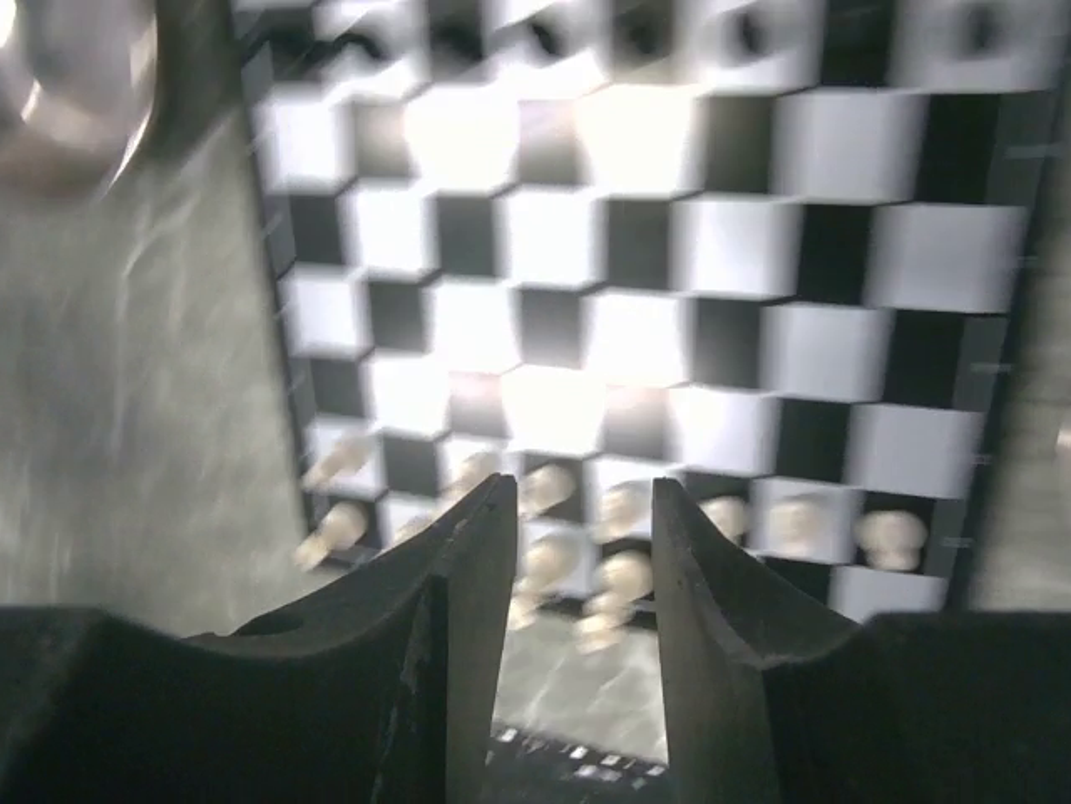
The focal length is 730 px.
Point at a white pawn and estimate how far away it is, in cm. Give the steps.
Location: (342, 528)
Endpoints: (305, 570), (357, 509)
Apparent size = sqrt((357 - 305)^2 + (570 - 509)^2) = 80 px
Actual size ≈ 3.2 cm
Depth = focal length * actual size / apparent size = 730 * 3.2 / 80 = 29.2 cm
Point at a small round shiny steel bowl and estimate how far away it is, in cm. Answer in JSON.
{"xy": [20, 76], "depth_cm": 30.4}
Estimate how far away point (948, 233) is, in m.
0.218
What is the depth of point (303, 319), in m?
0.292
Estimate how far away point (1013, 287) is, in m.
0.219
